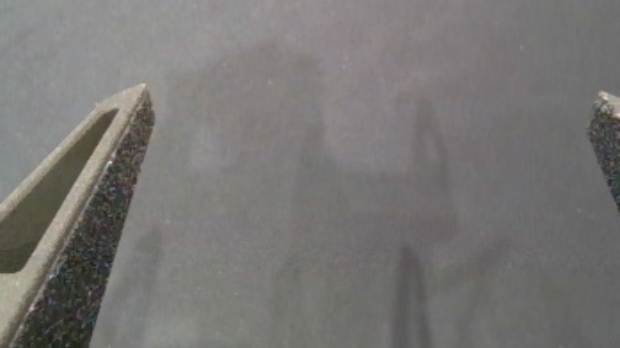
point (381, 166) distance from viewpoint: 244mm
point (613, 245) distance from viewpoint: 251mm
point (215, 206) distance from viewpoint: 228mm
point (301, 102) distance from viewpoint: 245mm
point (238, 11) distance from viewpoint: 251mm
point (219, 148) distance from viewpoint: 234mm
